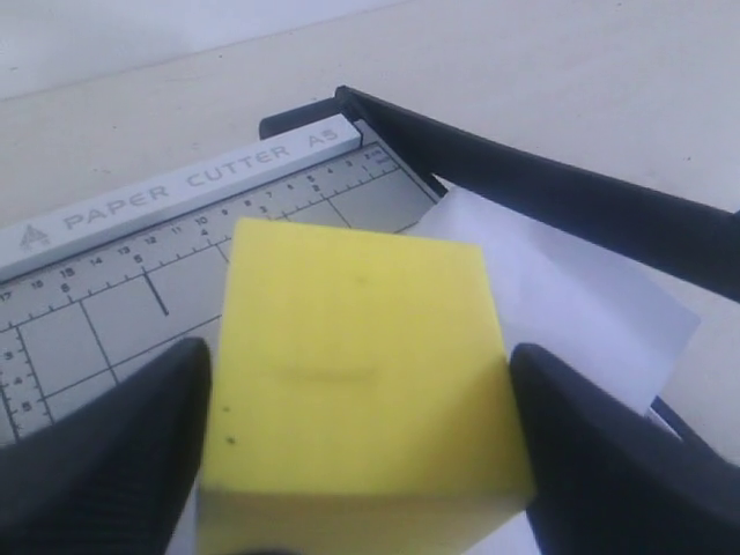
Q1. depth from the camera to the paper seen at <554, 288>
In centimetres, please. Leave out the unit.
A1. 20.3

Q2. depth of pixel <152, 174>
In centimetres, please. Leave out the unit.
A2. 28.9

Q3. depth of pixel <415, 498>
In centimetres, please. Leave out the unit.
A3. 9.6

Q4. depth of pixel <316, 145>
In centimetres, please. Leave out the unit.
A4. 24.7

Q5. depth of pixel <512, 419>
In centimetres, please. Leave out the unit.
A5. 10.7

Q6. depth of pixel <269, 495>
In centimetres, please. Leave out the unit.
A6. 9.0

